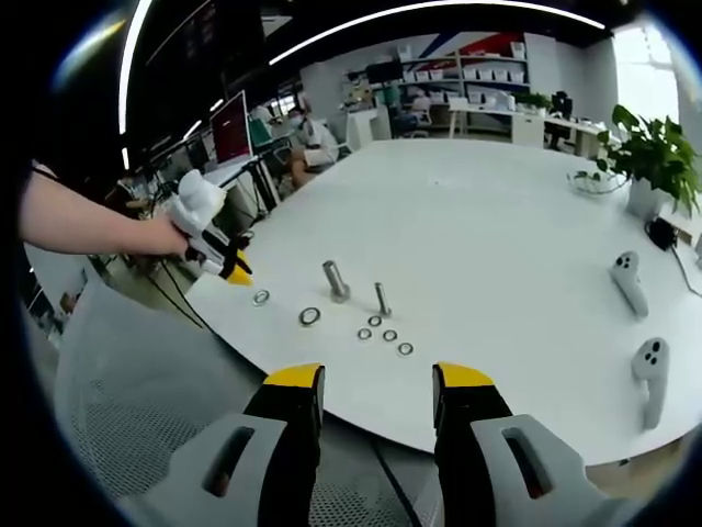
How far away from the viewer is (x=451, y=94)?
374.4cm

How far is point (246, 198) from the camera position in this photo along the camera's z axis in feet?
6.797

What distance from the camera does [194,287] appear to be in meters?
0.487

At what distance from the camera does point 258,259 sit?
1.653 feet

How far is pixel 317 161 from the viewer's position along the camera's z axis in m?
2.361

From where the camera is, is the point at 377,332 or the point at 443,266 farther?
the point at 443,266

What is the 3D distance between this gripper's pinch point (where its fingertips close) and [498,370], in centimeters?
18.1

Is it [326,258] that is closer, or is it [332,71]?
[326,258]

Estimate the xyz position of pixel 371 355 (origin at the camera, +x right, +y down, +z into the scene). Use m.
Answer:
(0.004, 0.114, 0.277)

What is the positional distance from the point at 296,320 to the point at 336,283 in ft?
0.290

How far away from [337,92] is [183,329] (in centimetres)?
534.9

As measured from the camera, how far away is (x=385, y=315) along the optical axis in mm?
319

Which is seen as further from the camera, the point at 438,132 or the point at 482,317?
the point at 438,132

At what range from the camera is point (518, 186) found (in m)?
0.523

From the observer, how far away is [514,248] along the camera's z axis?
356 millimetres

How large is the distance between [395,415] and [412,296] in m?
0.171

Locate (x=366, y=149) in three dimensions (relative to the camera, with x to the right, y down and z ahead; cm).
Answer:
(-0.6, -56.4, 104.6)

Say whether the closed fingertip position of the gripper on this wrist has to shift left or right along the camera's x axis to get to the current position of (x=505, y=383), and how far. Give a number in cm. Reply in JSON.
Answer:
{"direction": "right", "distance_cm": 14.4}

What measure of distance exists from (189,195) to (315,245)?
0.968 ft

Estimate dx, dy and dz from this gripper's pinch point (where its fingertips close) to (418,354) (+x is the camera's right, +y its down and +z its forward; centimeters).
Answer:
(5.0, 5.4, 13.6)

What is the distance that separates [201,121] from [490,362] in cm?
599.1

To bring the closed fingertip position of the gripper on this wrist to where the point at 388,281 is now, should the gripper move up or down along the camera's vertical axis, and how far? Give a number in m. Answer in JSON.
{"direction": "up", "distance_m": 0.028}

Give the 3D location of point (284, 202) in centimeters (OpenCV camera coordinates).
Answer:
(-28.5, -21.1, 73.7)

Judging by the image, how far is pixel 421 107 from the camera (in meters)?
3.667

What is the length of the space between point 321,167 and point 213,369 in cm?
244.9

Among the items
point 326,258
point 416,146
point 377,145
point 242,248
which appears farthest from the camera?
point 377,145

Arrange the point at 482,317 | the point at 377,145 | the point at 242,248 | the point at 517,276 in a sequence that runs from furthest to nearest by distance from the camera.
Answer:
the point at 377,145 → the point at 242,248 → the point at 517,276 → the point at 482,317
